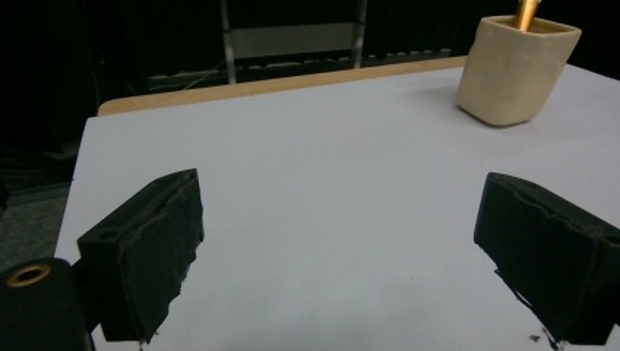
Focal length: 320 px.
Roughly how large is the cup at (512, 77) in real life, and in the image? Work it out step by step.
Physical size ≈ 12.7 cm
Endpoints: (496, 124), (531, 25)
Apparent size = √((531 - 496)² + (124 - 25)²) = 105 px
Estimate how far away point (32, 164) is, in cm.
126.0
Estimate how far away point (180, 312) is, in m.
0.188
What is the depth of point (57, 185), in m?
1.309
